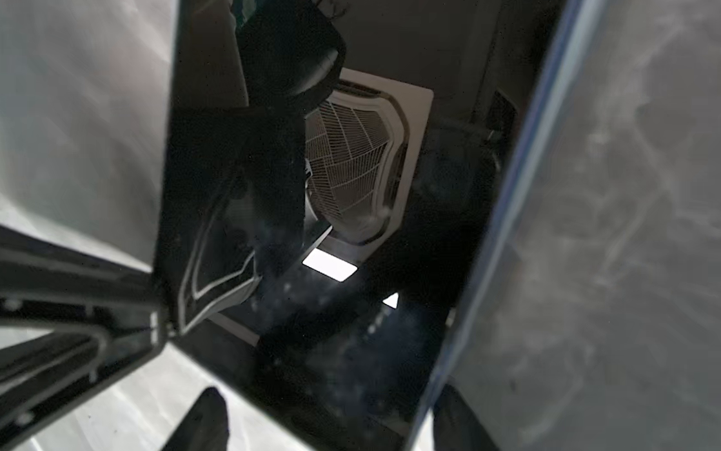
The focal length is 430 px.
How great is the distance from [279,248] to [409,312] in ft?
0.11

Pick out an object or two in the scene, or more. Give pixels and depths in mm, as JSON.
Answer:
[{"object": "black screen", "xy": [345, 188], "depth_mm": 97}]

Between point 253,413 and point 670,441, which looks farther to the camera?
point 253,413

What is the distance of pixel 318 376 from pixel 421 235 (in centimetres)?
4.9

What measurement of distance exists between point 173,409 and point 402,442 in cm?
8.5

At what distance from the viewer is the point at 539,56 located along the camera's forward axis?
7.4 centimetres

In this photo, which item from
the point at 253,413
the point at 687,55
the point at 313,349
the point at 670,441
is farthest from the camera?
the point at 253,413

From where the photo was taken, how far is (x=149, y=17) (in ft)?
0.33

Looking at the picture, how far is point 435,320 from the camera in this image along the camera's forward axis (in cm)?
9.9

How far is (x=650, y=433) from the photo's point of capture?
0.296 feet

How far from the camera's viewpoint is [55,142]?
132 millimetres

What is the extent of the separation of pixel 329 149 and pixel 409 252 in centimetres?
2.7

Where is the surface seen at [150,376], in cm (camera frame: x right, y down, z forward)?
(-7.4, 4.9, 15.3)

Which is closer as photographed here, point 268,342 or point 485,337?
point 485,337

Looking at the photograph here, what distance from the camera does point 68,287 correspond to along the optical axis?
92 mm

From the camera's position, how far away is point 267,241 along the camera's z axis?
0.11 m

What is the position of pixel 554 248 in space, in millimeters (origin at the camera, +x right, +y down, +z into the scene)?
(35, 3, 84)

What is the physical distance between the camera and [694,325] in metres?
0.08
